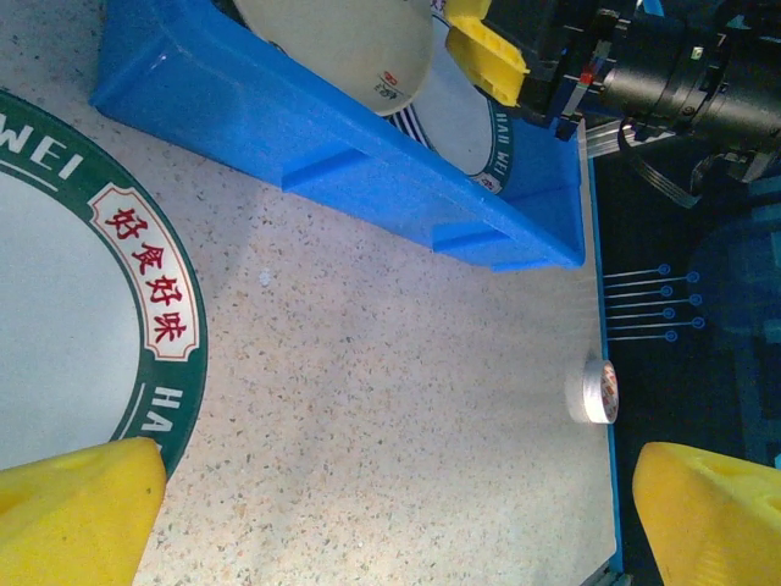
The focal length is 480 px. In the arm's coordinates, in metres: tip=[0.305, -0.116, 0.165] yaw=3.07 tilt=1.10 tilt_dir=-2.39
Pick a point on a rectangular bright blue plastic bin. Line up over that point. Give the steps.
Rectangular bright blue plastic bin: at (331, 136)
Spot straight below the gripper: (94, 436)
Offset right in the image ≈ 0.049 m
Offset up in the image ≈ 0.125 m
Image right, in the arm's axes = (cos(yaw), sin(yaw)) = (cos(3.07), sin(3.07)) = (-0.997, 0.072)
Image up, in the arm's axes = (-sin(yaw), cos(yaw)) = (-0.072, -0.997)
Move = offset right × image right + offset up × image up = 0.049 × (-0.997, 0.072) + 0.125 × (-0.072, -0.997) = (-0.058, -0.121) m
Goal = tip + move = (0.305, -0.116) + (-0.058, -0.121) = (0.247, -0.237) m
Distance to move = √((-0.058)² + (-0.121)²) = 0.134 m
Lined up before the move (within 0.02 m)? 0.134 ≥ 0.02, so no
